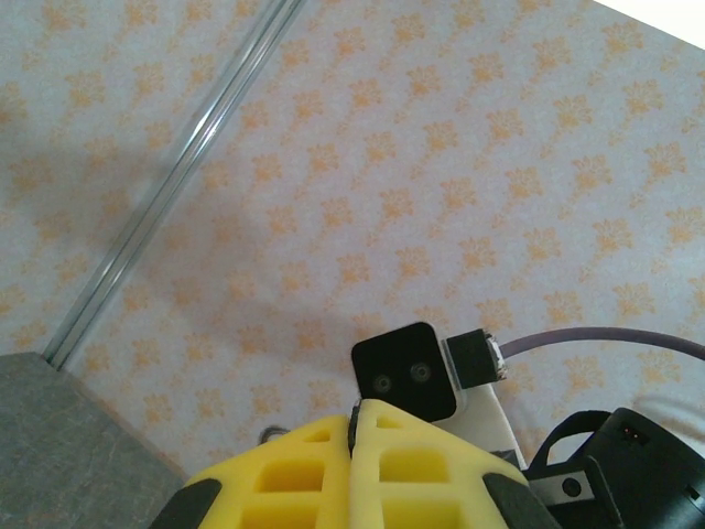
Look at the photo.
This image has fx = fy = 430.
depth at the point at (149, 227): 72.3 cm
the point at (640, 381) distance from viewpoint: 59.1 cm
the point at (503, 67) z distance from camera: 65.6 cm
